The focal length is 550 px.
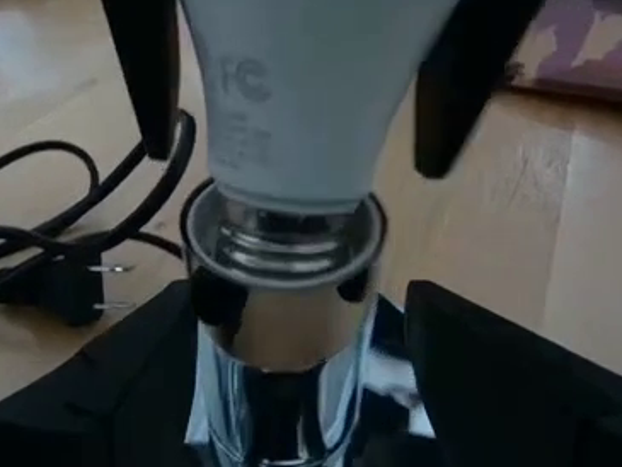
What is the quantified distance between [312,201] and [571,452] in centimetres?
4.5

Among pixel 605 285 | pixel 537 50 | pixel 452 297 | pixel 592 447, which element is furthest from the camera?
pixel 537 50

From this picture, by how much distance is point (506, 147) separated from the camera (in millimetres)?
284

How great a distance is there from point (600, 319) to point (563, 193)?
0.07 meters

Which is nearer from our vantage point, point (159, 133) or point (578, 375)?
point (578, 375)

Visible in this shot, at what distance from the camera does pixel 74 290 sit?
184 millimetres

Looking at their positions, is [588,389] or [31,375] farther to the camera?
[31,375]

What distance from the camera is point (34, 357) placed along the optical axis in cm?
18.1

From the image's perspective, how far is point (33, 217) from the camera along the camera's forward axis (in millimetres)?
231

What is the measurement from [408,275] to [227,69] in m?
0.15

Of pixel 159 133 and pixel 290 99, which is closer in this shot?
pixel 290 99

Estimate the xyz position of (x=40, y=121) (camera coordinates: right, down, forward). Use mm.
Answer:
(-151, -62, 291)

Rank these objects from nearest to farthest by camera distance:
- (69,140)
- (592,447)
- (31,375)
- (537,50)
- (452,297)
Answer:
(592,447) < (452,297) < (31,375) < (69,140) < (537,50)

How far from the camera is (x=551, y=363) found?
0.245 ft

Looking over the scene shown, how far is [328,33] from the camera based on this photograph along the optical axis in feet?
0.22

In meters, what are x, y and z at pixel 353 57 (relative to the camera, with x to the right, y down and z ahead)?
(0.005, -0.022, 0.069)

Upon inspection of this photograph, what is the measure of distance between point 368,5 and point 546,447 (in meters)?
0.06

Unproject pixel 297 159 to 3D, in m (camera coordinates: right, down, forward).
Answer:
(-0.002, -0.011, 0.079)

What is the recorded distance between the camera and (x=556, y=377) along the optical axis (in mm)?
71

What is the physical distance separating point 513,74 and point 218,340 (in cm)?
28.1

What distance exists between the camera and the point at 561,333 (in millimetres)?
201

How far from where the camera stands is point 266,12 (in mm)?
65

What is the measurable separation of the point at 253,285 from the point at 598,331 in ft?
0.52
